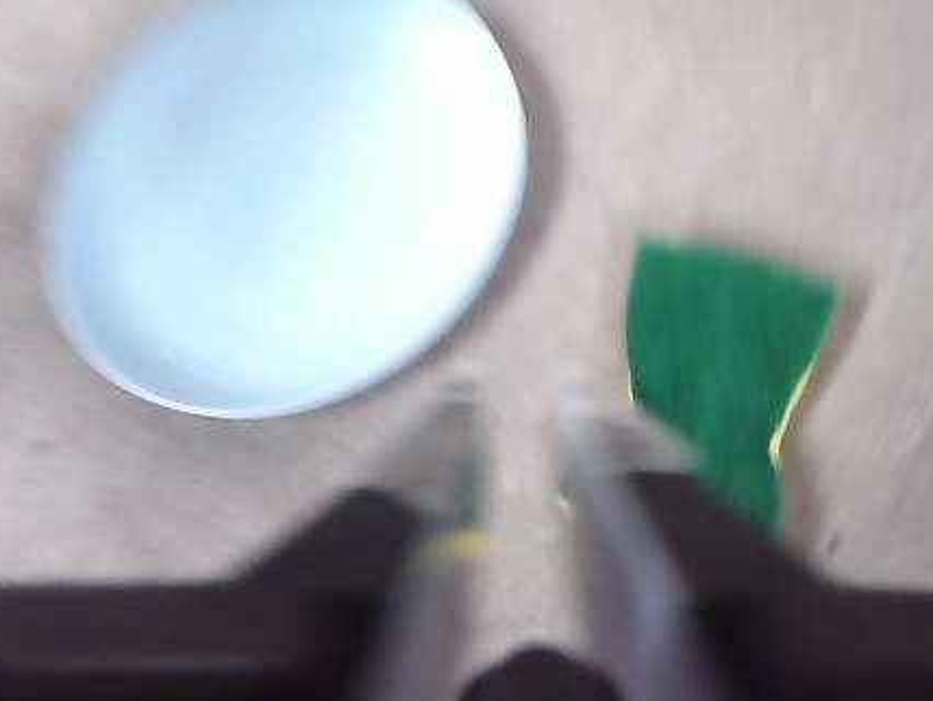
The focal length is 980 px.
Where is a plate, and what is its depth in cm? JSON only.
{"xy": [292, 177], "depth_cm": 41.3}
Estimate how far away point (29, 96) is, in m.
0.475
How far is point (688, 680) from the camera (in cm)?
7.4
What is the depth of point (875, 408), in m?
0.326
